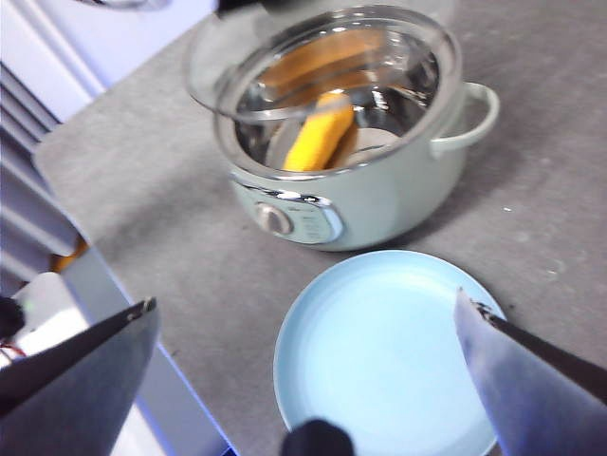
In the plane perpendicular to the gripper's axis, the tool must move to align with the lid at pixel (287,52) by 2.5 centimeters left and 8.0 centimeters up.
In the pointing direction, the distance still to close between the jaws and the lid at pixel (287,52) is 39.4 centimeters.
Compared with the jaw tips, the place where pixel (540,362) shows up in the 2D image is lower.
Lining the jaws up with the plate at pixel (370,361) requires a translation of 5.3 centimeters right and 17.4 centimeters down.
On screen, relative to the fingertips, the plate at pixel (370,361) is lower.
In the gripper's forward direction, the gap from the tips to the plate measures 19.3 centimeters.
